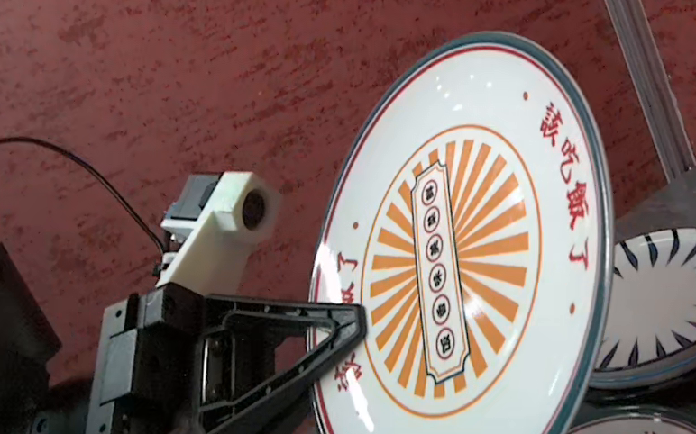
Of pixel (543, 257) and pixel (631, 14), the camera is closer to pixel (543, 257).
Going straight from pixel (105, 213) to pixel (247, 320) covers 0.437 m.
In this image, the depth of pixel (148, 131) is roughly 0.698 m.
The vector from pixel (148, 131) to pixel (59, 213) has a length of 0.109 m.
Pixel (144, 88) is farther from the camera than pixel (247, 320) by 0.374 m.
